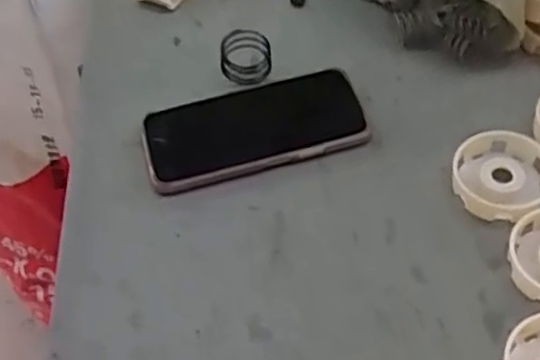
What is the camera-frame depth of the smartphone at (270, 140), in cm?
52.0
